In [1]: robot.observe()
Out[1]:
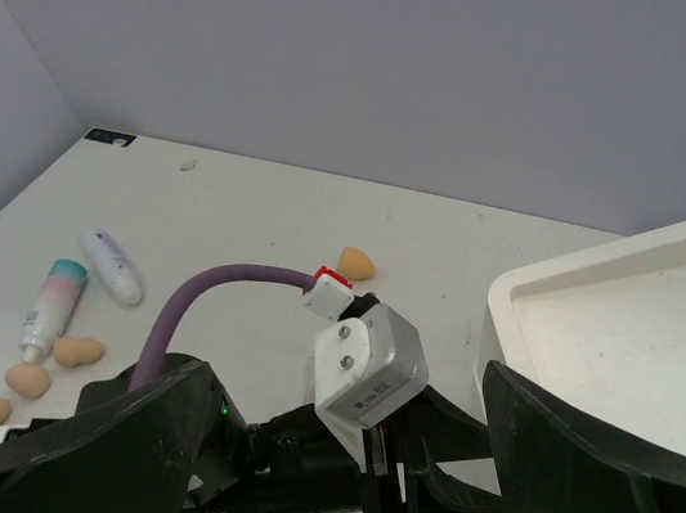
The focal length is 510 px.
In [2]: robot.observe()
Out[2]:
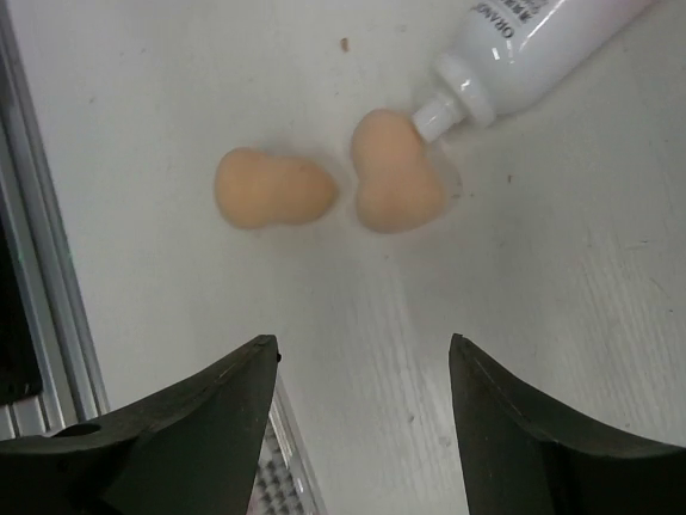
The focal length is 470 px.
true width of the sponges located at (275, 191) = 31mm
